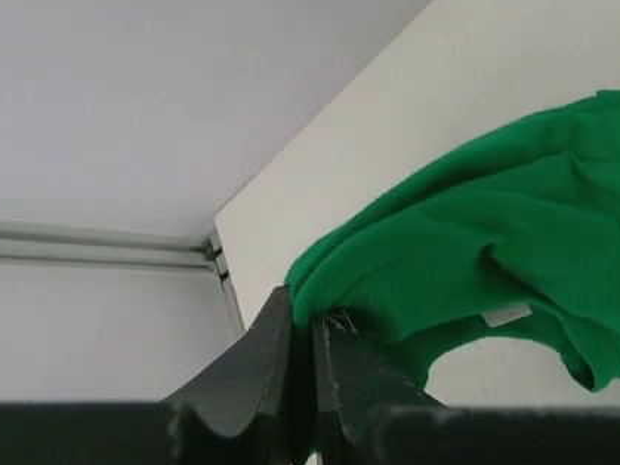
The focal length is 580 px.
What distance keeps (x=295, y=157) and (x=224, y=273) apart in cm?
17.4

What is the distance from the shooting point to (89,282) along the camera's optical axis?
1.891 ft

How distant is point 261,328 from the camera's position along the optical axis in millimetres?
112

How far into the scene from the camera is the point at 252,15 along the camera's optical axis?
40.8 centimetres

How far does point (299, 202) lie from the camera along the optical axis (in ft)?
1.770

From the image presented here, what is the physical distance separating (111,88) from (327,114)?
18.8 centimetres

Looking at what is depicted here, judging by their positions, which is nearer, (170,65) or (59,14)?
(59,14)

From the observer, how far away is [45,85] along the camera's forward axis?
40.5 cm

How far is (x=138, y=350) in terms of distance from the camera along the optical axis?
0.572 meters

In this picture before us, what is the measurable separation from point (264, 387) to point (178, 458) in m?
0.047

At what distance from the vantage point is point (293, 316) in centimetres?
12.2

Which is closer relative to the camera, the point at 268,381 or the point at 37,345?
the point at 268,381

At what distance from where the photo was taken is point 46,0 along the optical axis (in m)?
0.349

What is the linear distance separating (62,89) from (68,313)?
0.743 feet

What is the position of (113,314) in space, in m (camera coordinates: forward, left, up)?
(0.575, 0.195, -0.081)

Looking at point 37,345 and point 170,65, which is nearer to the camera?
point 170,65

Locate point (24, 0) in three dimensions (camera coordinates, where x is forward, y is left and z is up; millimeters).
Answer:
(343, 171, 138)

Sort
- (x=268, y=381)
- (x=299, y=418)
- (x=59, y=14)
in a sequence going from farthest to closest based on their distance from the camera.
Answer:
(x=59, y=14) > (x=299, y=418) > (x=268, y=381)

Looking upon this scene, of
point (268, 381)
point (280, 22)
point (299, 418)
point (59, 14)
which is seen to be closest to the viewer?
point (268, 381)

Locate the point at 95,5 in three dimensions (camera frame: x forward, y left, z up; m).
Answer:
(0.361, 0.134, 0.142)

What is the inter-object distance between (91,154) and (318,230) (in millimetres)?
204

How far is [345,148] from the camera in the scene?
0.501 metres

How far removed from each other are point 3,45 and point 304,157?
10.29 inches
